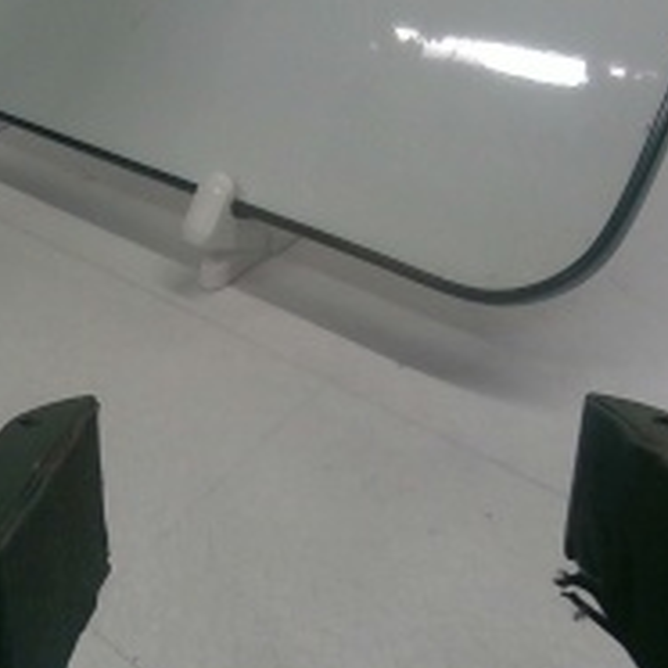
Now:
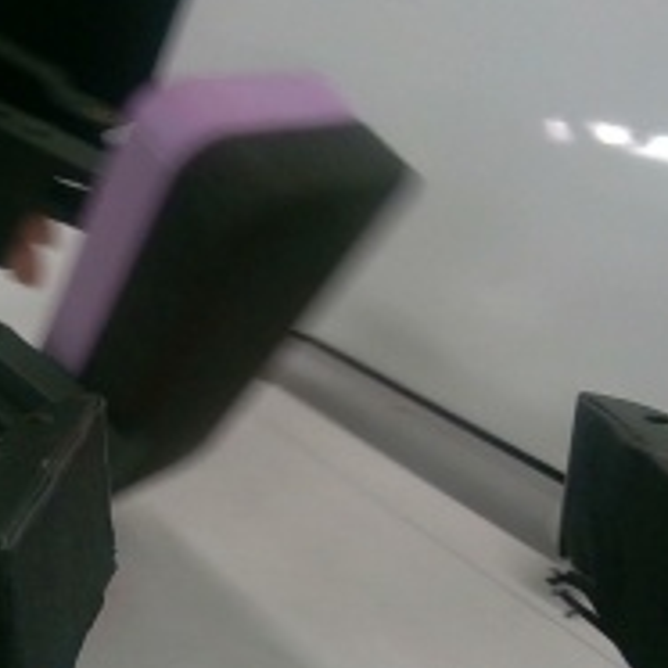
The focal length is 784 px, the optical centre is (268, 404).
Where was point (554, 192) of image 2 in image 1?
out of view
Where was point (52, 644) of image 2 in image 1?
on the gripper
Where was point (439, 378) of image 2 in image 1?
[95, 122]
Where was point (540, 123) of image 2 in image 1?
out of view
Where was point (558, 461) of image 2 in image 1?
[186, 173]
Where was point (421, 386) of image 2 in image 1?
[81, 132]
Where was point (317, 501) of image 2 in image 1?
out of view
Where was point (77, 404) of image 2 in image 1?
on the gripper
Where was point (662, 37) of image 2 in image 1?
out of view
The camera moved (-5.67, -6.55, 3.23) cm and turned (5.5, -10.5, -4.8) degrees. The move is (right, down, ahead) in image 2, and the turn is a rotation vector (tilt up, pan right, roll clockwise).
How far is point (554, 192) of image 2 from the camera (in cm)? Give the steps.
In image 1: out of view, so can't triangulate
Estimated depth ≈ 23.5 cm
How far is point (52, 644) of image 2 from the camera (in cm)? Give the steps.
In image 1: it moves with the camera, so can't triangulate
Estimated depth ≈ 7.8 cm
